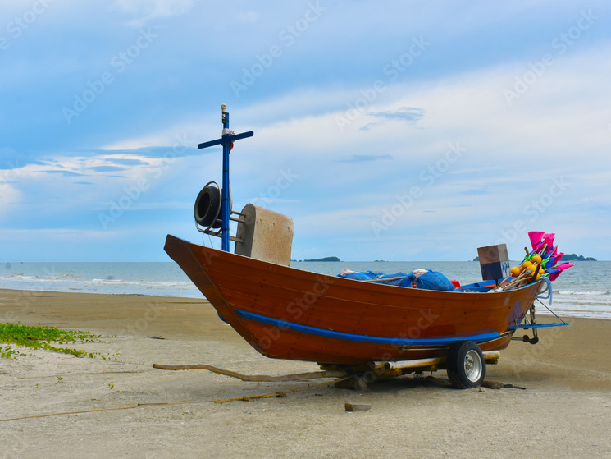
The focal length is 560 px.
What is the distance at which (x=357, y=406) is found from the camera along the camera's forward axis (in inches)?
243

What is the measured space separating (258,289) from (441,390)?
304 cm

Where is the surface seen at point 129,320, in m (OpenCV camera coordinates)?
(-5.77, 2.98, 18.72)

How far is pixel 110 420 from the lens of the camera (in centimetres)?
583

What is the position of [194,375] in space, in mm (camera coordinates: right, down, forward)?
(-1711, 2262, 8829)

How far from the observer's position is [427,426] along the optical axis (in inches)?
220

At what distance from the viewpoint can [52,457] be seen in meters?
4.64

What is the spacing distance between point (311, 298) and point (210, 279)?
1.14m

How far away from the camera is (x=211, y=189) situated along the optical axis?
6321mm

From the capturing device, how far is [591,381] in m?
8.69

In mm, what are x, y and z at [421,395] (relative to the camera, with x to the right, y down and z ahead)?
(1480, 2100, 7121)

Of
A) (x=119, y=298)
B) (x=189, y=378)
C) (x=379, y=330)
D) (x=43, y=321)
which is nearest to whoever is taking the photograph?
(x=379, y=330)

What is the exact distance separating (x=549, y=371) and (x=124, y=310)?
17.3 m

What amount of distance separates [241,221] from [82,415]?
8.65 ft

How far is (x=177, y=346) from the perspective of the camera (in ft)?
40.9

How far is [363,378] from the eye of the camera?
738 centimetres

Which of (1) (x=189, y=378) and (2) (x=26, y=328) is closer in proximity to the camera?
(1) (x=189, y=378)

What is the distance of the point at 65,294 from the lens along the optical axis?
33.4m

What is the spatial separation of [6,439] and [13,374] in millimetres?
3328

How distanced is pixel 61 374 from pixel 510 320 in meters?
6.88

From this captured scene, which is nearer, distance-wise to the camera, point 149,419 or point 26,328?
point 149,419

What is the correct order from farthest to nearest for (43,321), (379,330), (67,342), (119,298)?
(119,298)
(43,321)
(67,342)
(379,330)

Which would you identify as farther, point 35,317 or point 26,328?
point 35,317
